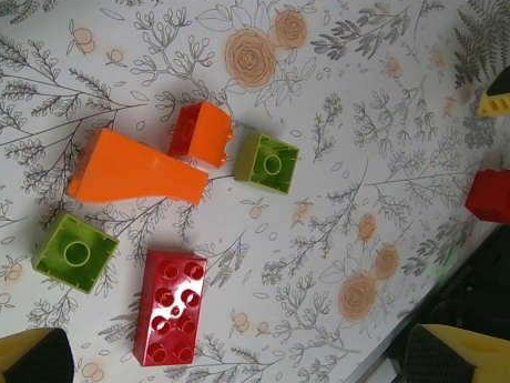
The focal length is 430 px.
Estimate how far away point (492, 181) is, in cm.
39.7
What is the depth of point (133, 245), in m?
0.256
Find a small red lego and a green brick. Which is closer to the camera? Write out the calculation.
Small red lego: pixel (171, 299), depth ≈ 24.6 cm
Green brick: pixel (74, 253), depth ≈ 22.3 cm
Comparison: 22.3 < 24.6
Closer to the camera: green brick
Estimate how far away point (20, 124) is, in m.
0.224
